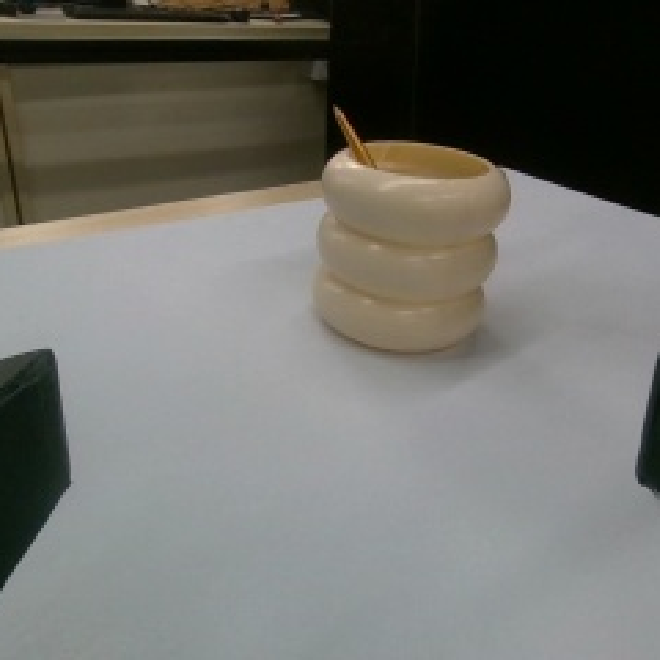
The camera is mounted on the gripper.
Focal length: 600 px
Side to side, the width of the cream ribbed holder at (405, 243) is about 0.10m.
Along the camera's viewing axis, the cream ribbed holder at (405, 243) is 0.31m out.
